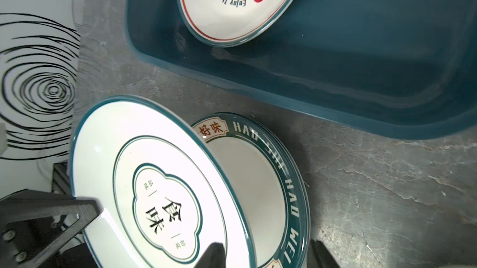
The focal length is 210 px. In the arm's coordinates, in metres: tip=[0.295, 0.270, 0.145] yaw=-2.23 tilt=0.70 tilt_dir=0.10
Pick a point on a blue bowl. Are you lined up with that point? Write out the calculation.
Blue bowl: at (412, 37)
Going straight down, the gripper lands at: (330, 186)
Gap right in the image ≈ 0.069 m
Gap up in the image ≈ 0.123 m
Image right, in the arm's axes = (cos(yaw), sin(yaw)) = (cos(-2.23), sin(-2.23)) = (-0.612, -0.790)
Image up, in the arm's axes = (-sin(yaw), cos(yaw)) = (0.790, -0.612)
Move = gap right · image right + gap up · image up = 0.069 · (-0.612, -0.790) + 0.123 · (0.790, -0.612) = (0.055, -0.130) m
Target = tip + move = (0.295, 0.270) + (0.055, -0.130) = (0.350, 0.140) m
Length of the move = √(0.055² + (-0.130)²) = 0.141 m
Lined up (within 0.02 m)? 0.141 ≥ 0.02, so no
